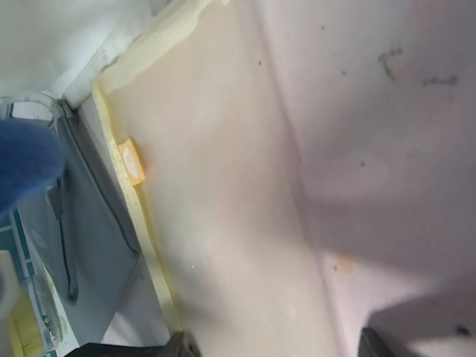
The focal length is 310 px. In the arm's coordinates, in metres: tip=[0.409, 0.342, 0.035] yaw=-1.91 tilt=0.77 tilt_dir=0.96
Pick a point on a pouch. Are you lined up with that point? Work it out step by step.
Pouch: pixel (241, 213)
Spot straight below the gripper: (303, 311)
Offset right in the picture ≈ -0.027 m
Offset up in the picture ≈ 0.026 m
Picture right, in the arm's axes = (cos(yaw), sin(yaw)) = (cos(-1.91), sin(-1.91)) = (-0.333, -0.943)
Picture up, in the arm's axes = (-sin(yaw), cos(yaw)) = (0.943, -0.333)
Move = offset right × picture right + offset up × picture up = -0.027 × (-0.333, -0.943) + 0.026 × (0.943, -0.333) = (0.034, 0.017) m
New position = tip + move = (0.409, 0.342) + (0.034, 0.017) = (0.443, 0.359) m
Distance to move = √(0.034² + 0.017²) = 0.038 m
Lined up (within 0.02 m)? 0.038 ≥ 0.02, so no
